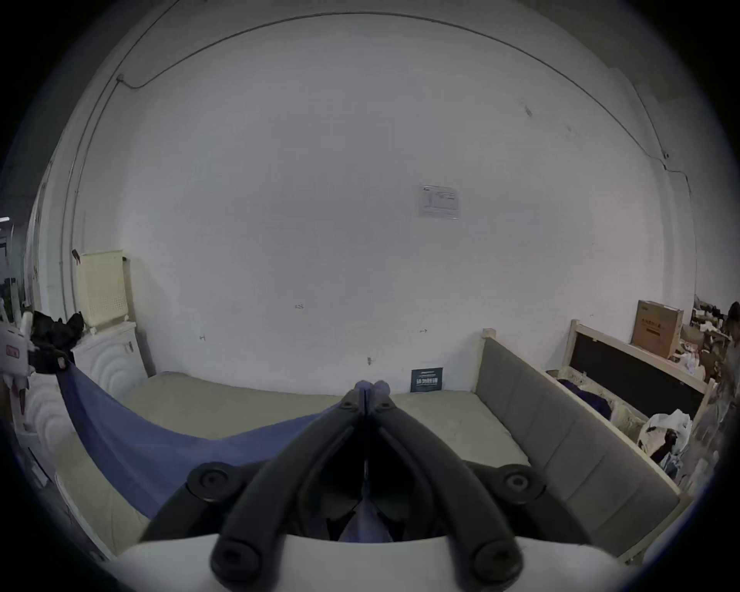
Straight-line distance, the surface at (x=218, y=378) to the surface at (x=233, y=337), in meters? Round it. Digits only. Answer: 0.32
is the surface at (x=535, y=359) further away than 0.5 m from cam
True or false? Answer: True.
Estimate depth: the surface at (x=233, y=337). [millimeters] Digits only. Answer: 1013
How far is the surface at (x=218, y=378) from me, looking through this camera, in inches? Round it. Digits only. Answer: 41
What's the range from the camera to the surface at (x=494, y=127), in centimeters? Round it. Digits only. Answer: 89
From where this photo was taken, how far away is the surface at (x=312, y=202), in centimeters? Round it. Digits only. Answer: 93
